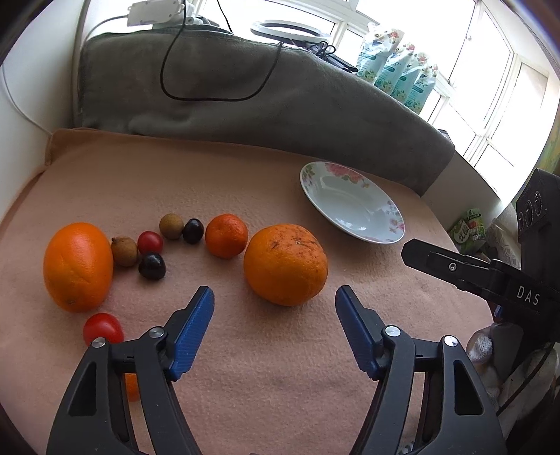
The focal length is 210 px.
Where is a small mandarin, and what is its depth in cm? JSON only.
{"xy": [226, 235], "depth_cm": 18.0}
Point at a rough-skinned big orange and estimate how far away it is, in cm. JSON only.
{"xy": [285, 264], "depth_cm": 14.9}
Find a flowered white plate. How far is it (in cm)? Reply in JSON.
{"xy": [352, 202], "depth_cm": 33.2}
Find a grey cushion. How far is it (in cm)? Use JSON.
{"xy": [245, 91], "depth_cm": 26.4}
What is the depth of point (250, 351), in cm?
14.2
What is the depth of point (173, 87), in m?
0.233
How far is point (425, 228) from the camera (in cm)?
37.6
